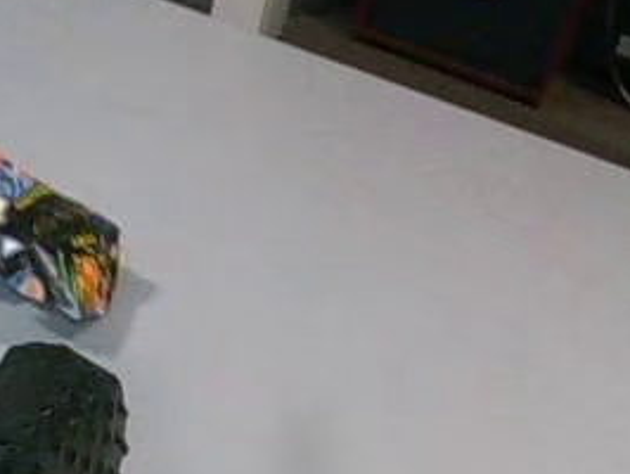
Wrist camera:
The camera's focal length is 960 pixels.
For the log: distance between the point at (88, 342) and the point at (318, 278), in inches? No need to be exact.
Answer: about 4 inches
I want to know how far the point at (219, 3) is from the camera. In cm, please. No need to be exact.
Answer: about 112 centimeters
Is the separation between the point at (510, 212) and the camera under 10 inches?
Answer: nope
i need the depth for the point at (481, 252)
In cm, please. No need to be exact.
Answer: about 48 centimeters
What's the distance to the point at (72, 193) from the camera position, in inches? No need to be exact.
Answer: about 17 inches
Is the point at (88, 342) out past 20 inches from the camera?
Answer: nope
